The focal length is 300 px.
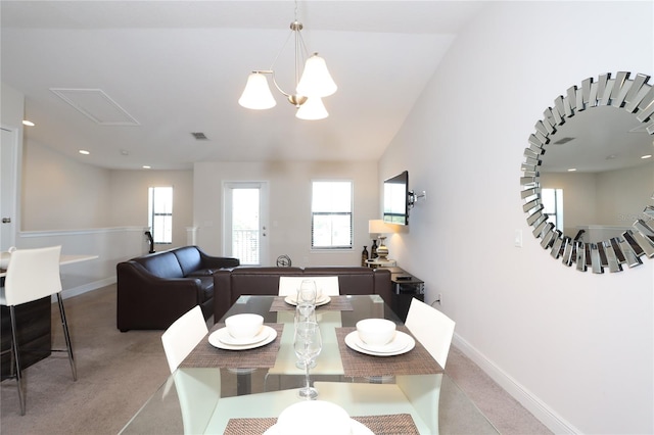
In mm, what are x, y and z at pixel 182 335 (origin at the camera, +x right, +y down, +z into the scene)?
(-575, 469, 1207)

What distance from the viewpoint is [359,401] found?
46.9 inches

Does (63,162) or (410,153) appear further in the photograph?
(63,162)

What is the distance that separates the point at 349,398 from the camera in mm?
1188

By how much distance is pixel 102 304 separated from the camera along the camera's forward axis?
412 cm

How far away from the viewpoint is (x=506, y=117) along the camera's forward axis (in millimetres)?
2168

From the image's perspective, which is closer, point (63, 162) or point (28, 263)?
point (28, 263)

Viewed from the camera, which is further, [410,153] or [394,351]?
[410,153]

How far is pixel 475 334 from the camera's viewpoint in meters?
2.56

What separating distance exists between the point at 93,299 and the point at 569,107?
18.6 feet

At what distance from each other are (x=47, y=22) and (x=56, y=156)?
3952 mm

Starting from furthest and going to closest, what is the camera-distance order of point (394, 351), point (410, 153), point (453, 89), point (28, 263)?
point (410, 153) > point (453, 89) > point (28, 263) > point (394, 351)

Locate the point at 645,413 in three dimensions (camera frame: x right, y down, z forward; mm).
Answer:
(1350, 830, 1287)

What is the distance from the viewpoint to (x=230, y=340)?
1181mm

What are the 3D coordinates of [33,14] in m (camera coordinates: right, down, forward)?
(-2.56, -1.77, 2.64)

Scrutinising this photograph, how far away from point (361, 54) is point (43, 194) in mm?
6209

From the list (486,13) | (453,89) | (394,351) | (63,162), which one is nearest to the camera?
(394,351)

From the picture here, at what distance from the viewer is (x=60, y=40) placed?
3021mm

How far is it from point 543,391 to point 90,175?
8.21 metres

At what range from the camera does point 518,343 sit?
2.04m

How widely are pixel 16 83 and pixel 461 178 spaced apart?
5040mm

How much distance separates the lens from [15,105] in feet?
11.8

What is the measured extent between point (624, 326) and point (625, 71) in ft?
3.73
